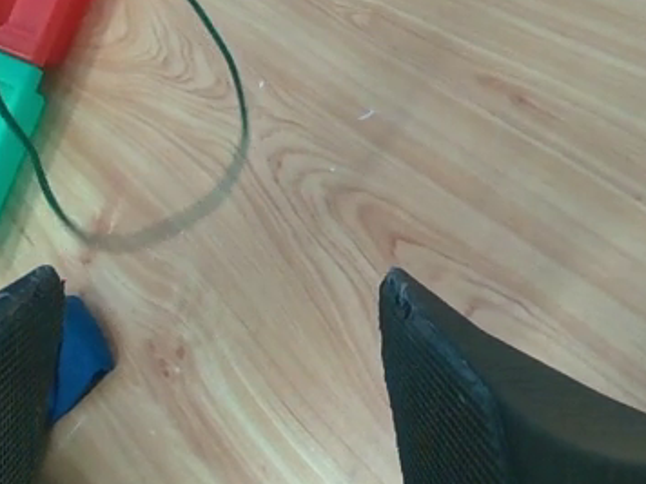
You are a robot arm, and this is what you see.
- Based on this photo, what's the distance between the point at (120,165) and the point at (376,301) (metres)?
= 0.175
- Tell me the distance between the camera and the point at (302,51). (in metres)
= 0.350
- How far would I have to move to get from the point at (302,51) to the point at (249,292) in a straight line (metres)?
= 0.112
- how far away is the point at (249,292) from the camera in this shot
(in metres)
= 0.327
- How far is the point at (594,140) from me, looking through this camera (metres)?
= 0.265
